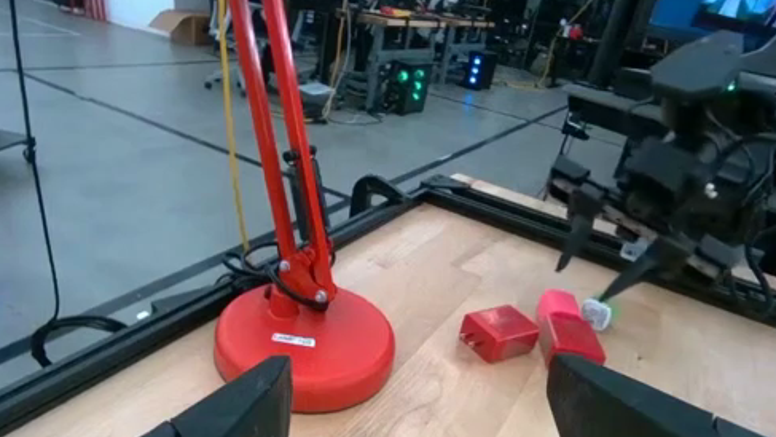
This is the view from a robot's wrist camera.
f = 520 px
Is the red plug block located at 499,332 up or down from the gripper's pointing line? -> Down.
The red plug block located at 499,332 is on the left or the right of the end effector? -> Right.
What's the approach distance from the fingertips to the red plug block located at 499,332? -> 0.312m.
